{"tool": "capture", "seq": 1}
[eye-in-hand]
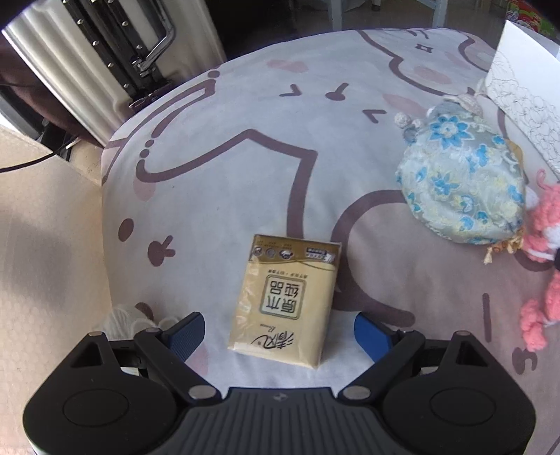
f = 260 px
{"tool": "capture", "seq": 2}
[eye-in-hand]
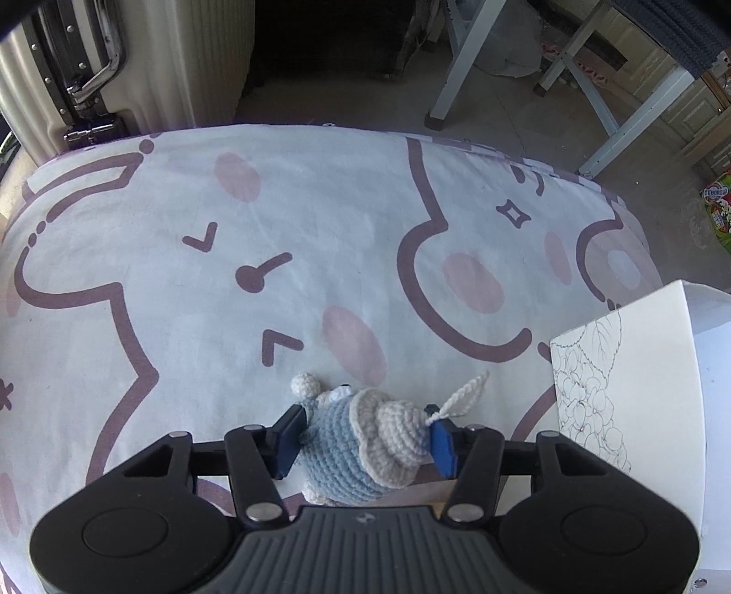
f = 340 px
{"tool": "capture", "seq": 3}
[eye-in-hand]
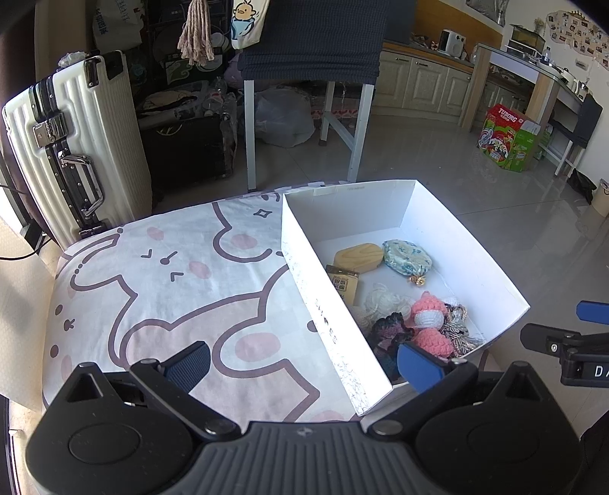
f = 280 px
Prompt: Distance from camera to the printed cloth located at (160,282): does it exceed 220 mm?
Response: yep

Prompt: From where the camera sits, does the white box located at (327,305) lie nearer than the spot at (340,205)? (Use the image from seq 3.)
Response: yep

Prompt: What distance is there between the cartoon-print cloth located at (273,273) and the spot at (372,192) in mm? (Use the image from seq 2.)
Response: 92

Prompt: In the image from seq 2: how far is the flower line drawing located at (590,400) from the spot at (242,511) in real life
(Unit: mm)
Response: 209

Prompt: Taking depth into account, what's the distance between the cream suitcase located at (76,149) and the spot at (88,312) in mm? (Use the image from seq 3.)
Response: 312

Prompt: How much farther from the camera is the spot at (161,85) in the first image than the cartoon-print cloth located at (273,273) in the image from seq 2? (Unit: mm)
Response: 78

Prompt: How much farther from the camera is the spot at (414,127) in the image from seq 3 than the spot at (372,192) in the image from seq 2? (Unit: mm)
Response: 1252

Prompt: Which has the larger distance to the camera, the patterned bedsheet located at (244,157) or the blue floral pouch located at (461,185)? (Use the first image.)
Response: patterned bedsheet

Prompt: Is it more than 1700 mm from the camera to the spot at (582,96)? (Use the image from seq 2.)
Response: nope

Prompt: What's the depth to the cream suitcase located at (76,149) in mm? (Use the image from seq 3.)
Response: 369

